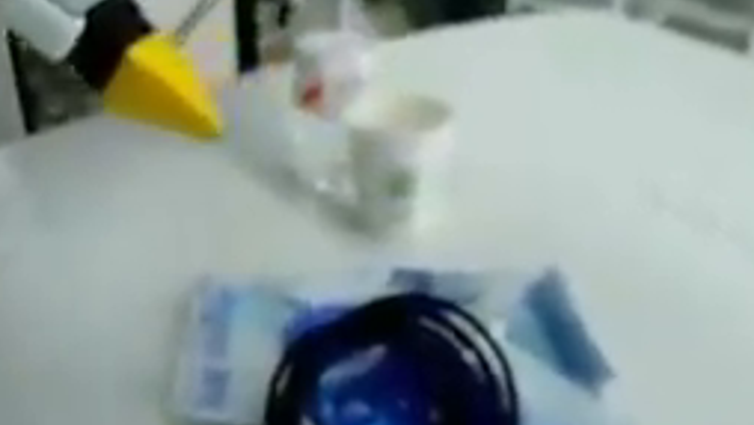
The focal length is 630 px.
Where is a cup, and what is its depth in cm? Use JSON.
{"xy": [402, 156], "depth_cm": 39.3}
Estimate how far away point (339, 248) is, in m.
0.414
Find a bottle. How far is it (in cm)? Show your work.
Position in the image: (330, 22)
Endpoints: (294, 68), (368, 73)
Size in pixels = sqrt((368 - 294)^2 + (73 - 68)^2) = 74 px
True size ≈ 5.3 cm
Depth = focal length * true size / size in pixels = 630 * 5.3 / 74 = 45.1 cm
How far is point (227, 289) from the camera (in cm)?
33.7
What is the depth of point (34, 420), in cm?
25.7
